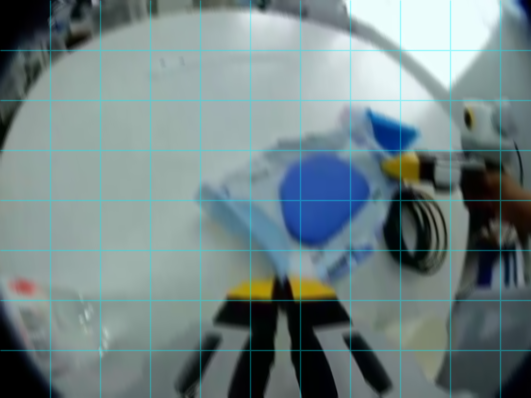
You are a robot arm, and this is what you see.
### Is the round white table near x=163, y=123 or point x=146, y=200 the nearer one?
Point x=146, y=200 is nearer the lens.

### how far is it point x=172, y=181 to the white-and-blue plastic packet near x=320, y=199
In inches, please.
Looks like 5.1 inches.

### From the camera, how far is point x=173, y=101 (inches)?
About 7.4 inches.

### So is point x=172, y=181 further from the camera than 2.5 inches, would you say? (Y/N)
Y.

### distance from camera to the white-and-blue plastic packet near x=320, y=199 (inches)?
Depth: 6.4 inches.

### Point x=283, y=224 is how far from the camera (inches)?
Approximately 5.8 inches.

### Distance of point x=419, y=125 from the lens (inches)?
Around 15.1 inches.

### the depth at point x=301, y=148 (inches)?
7.2 inches from the camera.

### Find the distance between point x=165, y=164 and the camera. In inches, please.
Maybe 6.1 inches.

